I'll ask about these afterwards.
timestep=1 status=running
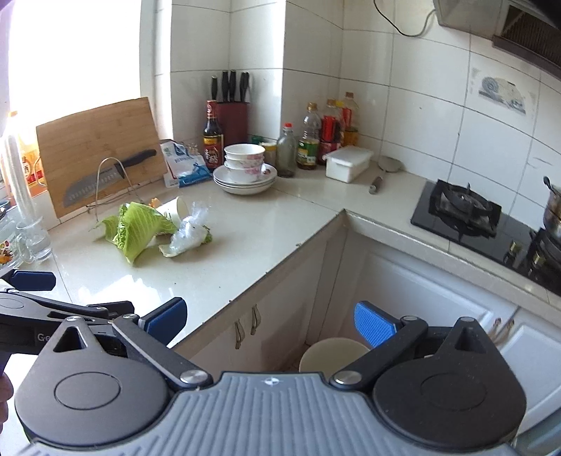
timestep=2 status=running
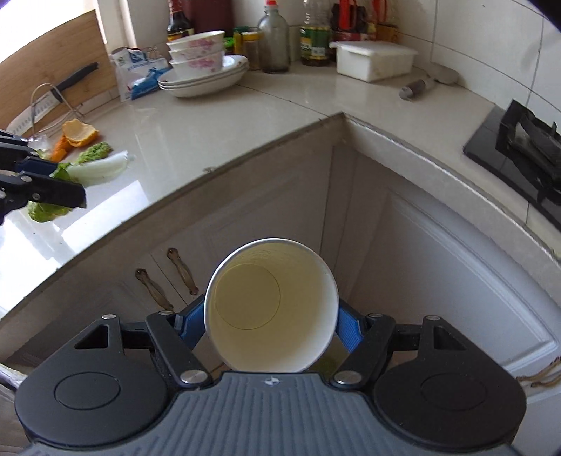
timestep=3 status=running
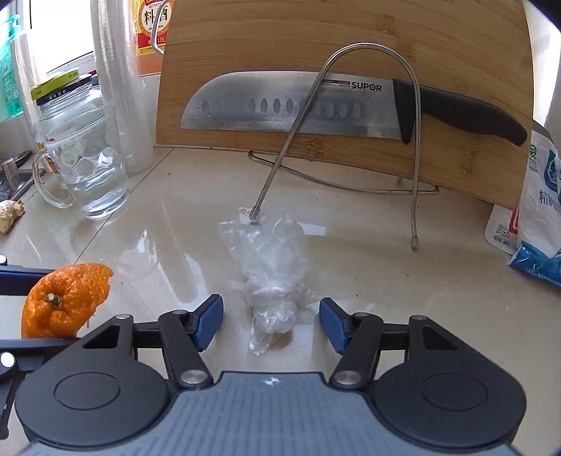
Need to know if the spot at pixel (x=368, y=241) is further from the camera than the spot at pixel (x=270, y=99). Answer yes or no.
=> Yes
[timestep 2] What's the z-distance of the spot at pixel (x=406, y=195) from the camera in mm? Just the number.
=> 389
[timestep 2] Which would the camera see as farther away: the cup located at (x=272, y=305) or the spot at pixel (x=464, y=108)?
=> spot at pixel (x=464, y=108)
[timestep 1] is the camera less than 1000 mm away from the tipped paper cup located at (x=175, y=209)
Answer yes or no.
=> Yes
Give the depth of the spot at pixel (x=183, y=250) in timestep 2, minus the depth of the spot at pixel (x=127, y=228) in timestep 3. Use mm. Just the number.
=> 174
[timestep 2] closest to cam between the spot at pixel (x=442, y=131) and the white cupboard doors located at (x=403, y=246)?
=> spot at pixel (x=442, y=131)
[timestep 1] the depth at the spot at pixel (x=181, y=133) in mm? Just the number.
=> 800
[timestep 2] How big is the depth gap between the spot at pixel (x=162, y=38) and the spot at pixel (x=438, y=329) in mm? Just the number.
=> 434
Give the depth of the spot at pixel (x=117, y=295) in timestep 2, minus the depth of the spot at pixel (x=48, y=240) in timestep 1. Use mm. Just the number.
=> -103
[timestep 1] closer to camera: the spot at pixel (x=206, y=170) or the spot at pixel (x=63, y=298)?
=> spot at pixel (x=63, y=298)
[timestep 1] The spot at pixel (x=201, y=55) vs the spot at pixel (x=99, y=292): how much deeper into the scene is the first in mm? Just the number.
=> 321
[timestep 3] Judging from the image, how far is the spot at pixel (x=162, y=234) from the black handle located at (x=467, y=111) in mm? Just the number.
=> 269
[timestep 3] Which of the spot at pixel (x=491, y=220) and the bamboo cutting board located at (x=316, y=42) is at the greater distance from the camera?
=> spot at pixel (x=491, y=220)
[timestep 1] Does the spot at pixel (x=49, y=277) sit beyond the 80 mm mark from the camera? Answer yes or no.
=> Yes
